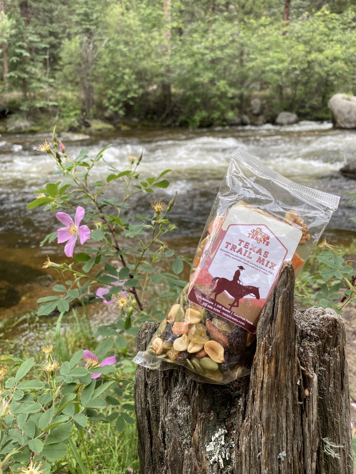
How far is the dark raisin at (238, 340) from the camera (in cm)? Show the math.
Edges: (238, 326), (236, 354)
True size ≈ 2.2 cm
Apparent size = √((238 − 236)² + (354 − 326)²) = 28 px
Focal length ≈ 370 px
Depth = focal length × true size / apparent size = 370 × 2.2 / 28 = 29.1 cm
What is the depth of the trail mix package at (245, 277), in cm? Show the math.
Edges: (286, 178), (187, 372)
True size ≈ 16.9 cm
Apparent size = √((286 − 187)² + (372 − 178)²) = 218 px
Depth = focal length × true size / apparent size = 370 × 16.9 / 218 = 28.7 cm
